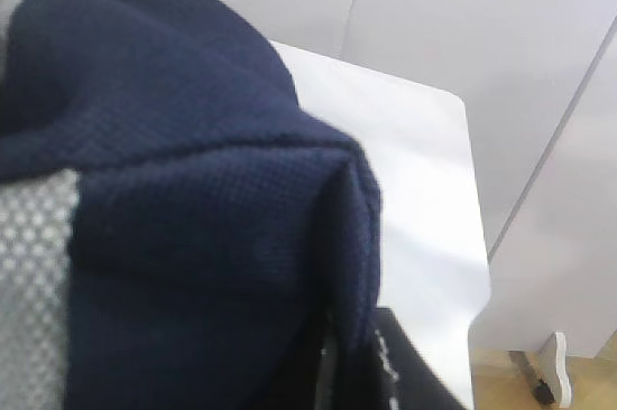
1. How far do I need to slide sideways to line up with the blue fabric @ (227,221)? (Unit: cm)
left: 2.0 cm
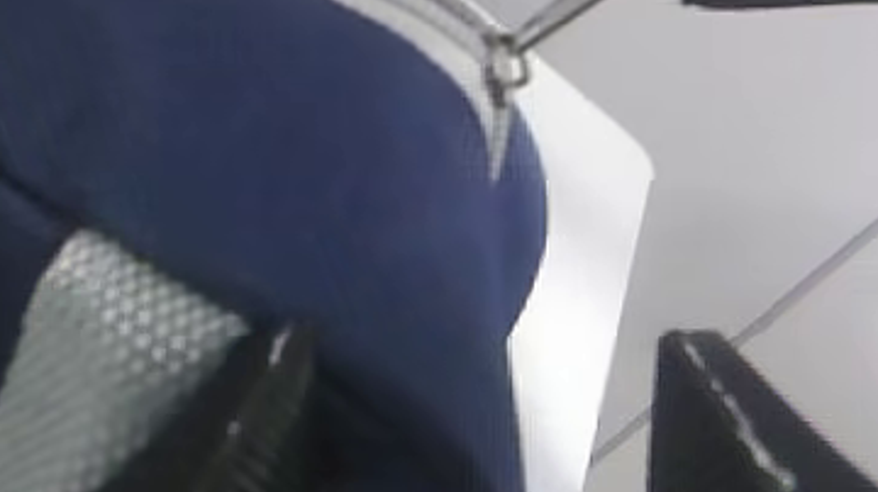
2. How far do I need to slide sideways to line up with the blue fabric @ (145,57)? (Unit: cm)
left: 3.6 cm
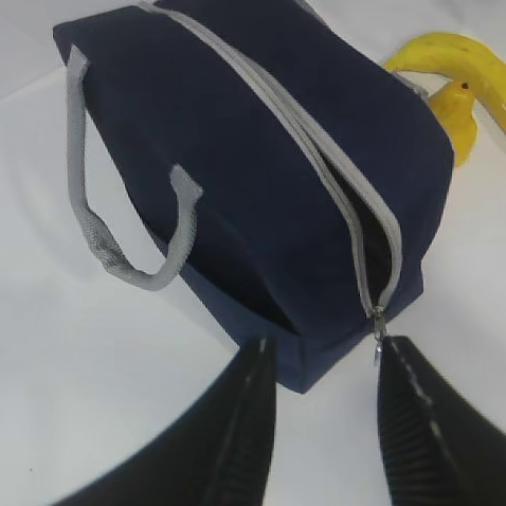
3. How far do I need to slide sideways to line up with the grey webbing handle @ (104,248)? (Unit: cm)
left: 13.9 cm
